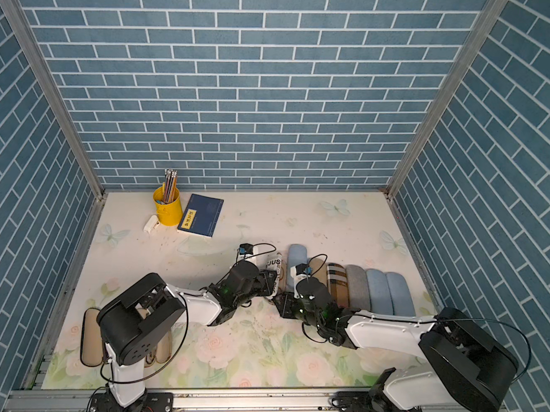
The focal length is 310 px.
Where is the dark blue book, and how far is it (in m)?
(201, 215), 1.135 m
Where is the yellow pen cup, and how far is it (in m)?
(168, 214), 1.063 m
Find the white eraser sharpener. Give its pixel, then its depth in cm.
(153, 223), 108.5 cm
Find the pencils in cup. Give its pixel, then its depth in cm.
(171, 176), 104.2 cm
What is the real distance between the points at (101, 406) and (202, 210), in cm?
66.5
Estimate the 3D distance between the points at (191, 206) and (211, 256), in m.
0.231
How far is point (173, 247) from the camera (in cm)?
106.3
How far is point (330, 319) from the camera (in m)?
0.700
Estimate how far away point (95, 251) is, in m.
1.059
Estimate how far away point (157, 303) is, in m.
0.543
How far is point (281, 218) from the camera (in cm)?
115.0
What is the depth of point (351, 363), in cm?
82.9
